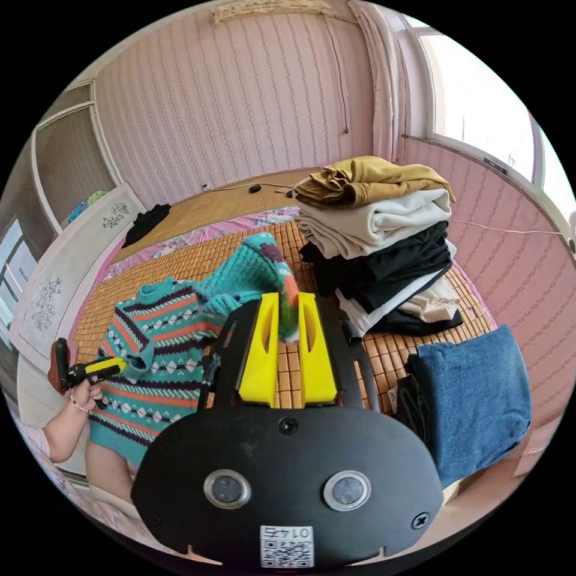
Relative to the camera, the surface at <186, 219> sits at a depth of 103.6 centimetres.
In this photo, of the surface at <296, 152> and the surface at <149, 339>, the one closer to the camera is the surface at <149, 339>.
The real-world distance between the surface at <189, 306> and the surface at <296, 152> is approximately 167.3 centimetres.
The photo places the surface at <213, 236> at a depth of 78.3 centimetres.
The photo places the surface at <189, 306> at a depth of 47.7 centimetres.
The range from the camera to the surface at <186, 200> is 141.3 centimetres.
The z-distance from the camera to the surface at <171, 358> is 37.9 centimetres.
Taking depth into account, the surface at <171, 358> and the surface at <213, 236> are 62.1 centimetres apart.
